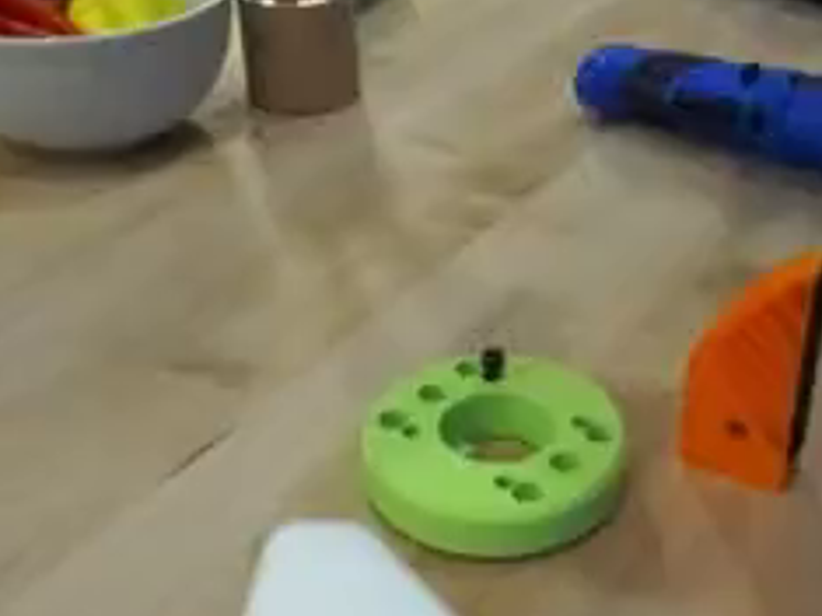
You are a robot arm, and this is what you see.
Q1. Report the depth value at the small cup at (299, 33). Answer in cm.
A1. 63 centimeters.

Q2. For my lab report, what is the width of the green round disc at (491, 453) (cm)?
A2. 8 centimeters.

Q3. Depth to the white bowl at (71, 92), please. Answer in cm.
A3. 56 centimeters.

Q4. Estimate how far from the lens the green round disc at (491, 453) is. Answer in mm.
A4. 439 millimeters.

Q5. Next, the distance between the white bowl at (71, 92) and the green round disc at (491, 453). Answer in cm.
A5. 28 centimeters.

